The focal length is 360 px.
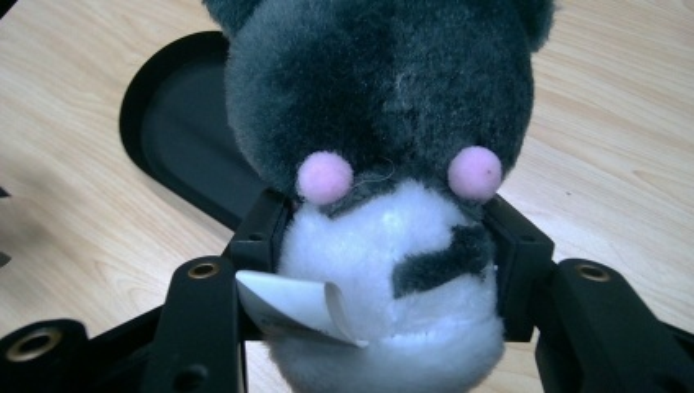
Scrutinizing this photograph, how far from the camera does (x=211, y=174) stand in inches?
12.70

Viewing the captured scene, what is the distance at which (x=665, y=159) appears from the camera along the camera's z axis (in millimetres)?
272

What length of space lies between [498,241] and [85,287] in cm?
35.7

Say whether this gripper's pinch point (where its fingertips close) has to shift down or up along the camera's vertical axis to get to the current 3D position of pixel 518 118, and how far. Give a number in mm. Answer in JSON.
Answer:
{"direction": "up", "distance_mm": 23}

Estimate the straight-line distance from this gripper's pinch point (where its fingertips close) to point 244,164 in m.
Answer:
0.233

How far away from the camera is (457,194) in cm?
7.7

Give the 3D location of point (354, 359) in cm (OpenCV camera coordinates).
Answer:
(0.2, 3.1, 6.8)

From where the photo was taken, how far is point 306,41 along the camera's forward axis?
0.071 meters

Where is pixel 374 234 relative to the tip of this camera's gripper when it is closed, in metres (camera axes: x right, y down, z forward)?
(-0.003, 0.001, -0.039)

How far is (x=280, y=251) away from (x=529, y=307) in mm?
57

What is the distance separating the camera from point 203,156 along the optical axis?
1.079 feet

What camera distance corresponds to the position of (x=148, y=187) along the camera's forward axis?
331 mm

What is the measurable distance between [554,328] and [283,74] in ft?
0.243

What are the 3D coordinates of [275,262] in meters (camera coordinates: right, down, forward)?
(-0.016, 0.015, 0.080)

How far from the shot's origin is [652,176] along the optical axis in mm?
270

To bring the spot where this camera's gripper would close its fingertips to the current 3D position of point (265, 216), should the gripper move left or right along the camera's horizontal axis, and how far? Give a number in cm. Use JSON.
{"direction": "left", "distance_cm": 2.8}

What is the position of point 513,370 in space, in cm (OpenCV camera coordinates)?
(11.6, 12.2, 24.6)

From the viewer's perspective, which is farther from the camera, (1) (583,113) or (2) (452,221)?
(1) (583,113)

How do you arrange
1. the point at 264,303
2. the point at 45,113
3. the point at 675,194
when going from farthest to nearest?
1. the point at 45,113
2. the point at 675,194
3. the point at 264,303

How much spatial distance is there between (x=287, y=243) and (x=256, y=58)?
41 millimetres

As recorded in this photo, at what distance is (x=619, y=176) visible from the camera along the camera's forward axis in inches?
10.76

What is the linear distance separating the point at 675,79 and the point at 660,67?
0.014m

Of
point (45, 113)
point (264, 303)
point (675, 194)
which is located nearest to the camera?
point (264, 303)

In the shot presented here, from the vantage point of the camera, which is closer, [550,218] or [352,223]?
[352,223]

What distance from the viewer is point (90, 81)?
378 mm

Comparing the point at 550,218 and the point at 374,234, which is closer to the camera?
the point at 374,234
